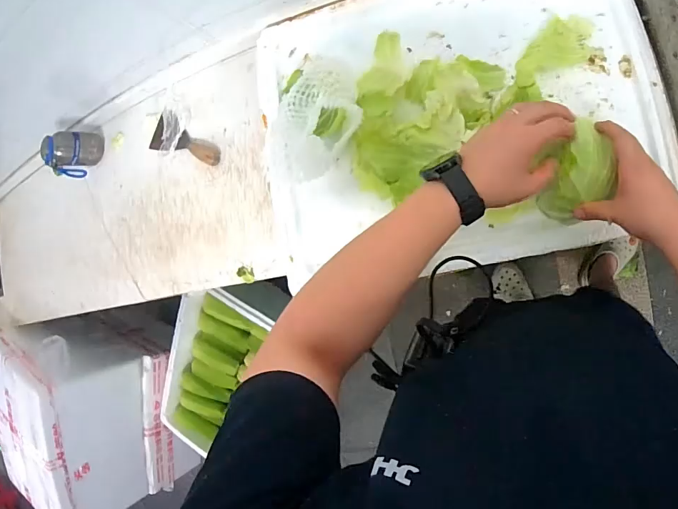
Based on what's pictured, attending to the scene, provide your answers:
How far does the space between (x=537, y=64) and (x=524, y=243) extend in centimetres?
26.0

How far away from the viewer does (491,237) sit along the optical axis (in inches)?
22.28

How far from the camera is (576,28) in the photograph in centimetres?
50.6

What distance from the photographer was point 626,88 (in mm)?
500

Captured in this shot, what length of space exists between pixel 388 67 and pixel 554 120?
0.297m

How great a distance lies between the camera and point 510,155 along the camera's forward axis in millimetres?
393

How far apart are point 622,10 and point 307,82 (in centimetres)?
48.0

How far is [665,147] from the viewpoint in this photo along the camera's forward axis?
1.501 ft

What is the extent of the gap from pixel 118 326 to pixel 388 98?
1.185 meters

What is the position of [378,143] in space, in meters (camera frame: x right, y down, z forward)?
(0.051, -0.154, 0.597)

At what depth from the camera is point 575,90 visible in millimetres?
521

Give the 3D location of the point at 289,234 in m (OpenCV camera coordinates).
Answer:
(-0.079, -0.031, 0.692)

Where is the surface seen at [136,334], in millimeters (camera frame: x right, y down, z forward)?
(-712, 263, 1375)

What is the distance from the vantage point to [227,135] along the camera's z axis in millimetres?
788

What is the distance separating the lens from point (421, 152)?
57.3 cm

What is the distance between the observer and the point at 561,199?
437 mm
